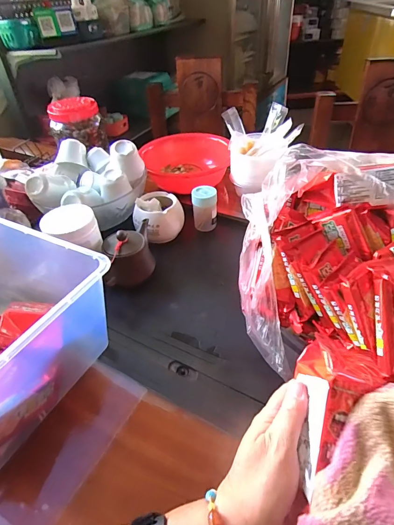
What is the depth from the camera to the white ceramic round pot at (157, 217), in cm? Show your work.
Edges: (158, 191), (158, 244)
Actual size across the view ≈ 10.7 cm
Size in pixels = 244 − 191 = 53 px
Focal length ≈ 340 px
Distance = focal length × actual size ÷ size in pixels = 340 × 10.7 ÷ 53 = 68.6 cm
